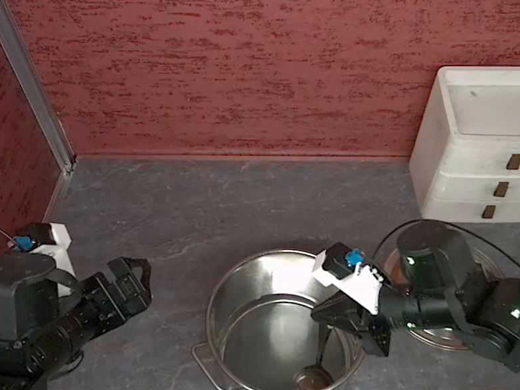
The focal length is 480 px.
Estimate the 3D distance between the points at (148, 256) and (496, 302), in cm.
74.6
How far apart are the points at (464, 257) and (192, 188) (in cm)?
78.6
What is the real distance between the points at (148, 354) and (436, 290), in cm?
59.2
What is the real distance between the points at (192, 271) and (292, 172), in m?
0.361
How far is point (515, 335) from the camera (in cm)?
46.3
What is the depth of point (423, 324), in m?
0.563
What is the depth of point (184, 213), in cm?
114.2
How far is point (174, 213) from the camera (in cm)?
113.4
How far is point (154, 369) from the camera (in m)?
0.890
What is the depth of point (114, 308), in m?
0.536
